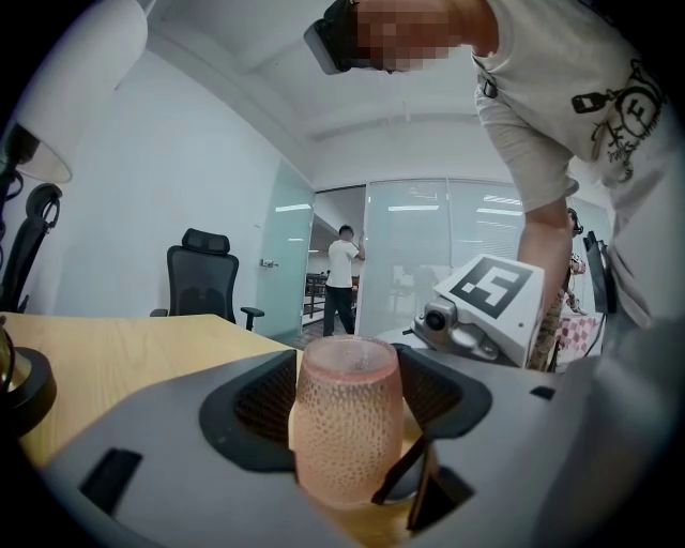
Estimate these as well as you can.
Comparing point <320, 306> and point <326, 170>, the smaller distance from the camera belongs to point <326, 170>.
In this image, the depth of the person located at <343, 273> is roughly 210 cm.
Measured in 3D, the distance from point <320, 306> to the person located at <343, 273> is 171 cm.
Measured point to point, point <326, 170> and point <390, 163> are 100 cm apart.
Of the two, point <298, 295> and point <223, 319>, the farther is point <298, 295>.
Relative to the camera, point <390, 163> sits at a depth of 203 cm.
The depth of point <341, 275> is 209 cm.
